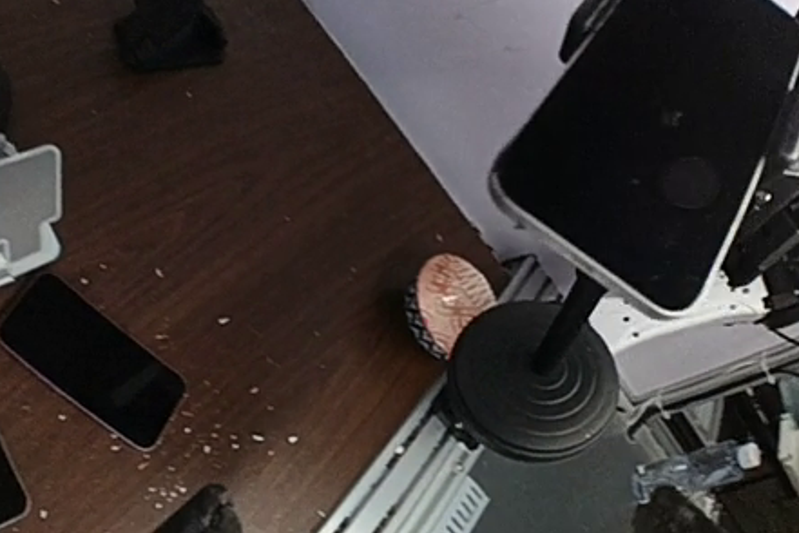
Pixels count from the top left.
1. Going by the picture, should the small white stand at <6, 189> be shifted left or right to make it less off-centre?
right
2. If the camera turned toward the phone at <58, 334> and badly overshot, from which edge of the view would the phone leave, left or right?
right
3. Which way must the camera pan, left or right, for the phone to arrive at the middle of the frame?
left
